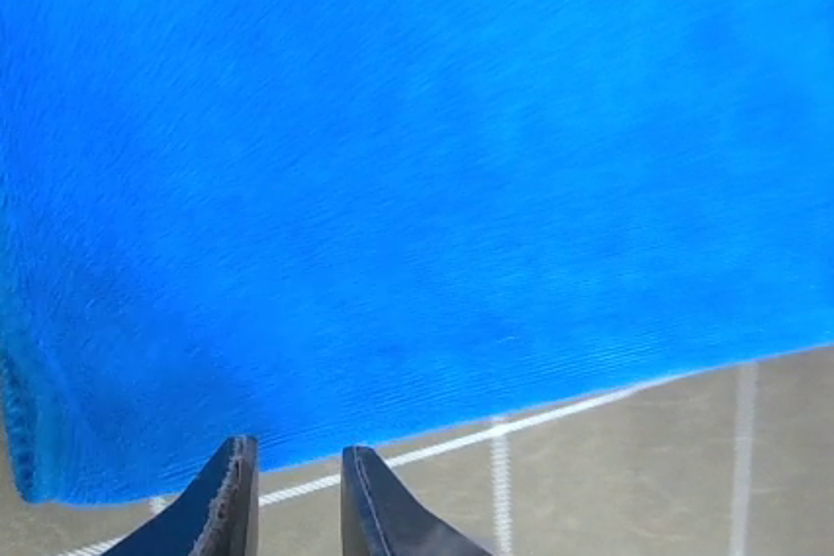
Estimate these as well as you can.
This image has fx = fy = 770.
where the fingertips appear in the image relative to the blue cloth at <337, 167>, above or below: below
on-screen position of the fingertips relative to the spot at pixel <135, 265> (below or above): below
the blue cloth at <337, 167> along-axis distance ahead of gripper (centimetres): 7
